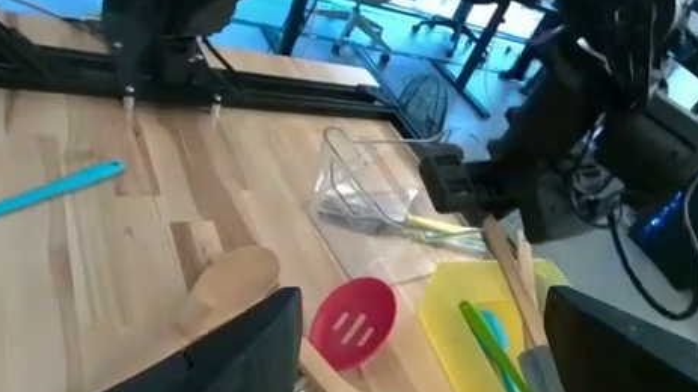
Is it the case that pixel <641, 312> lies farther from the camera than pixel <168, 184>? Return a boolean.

True

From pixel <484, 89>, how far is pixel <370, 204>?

They're about 129.1 inches apart.

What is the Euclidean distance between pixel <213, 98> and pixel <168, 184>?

Around 7.0 inches.

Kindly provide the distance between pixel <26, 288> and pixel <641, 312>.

97.3 inches or so.

